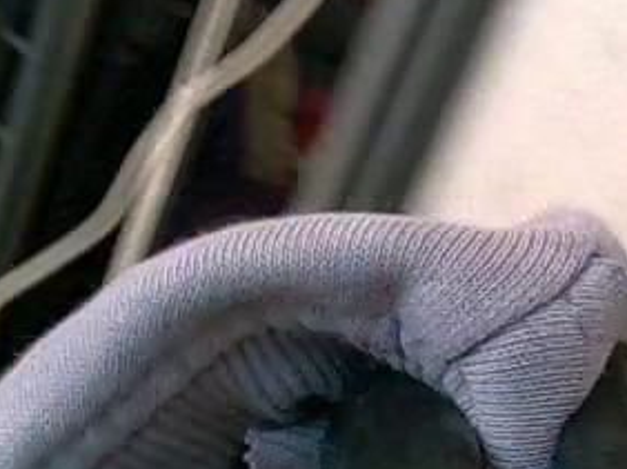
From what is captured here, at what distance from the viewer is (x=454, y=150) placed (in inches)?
28.97

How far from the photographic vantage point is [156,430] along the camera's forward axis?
8.7 centimetres

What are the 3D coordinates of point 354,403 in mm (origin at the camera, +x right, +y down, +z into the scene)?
(4, 15, 80)

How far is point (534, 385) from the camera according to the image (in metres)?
0.072

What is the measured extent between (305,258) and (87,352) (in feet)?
0.073

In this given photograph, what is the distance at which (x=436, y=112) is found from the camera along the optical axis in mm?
744

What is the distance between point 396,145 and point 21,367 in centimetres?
68.5

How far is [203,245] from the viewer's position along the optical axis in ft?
0.282

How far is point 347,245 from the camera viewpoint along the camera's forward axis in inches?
3.18

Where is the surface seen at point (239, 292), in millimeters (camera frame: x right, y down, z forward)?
(-7, 5, 84)

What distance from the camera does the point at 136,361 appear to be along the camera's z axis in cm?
8.5

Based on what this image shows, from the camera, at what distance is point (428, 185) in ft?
2.481

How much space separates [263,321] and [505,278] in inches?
0.92

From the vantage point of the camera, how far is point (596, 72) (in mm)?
624

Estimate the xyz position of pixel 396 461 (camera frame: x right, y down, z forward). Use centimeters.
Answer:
(0.6, 1.8, 6.8)
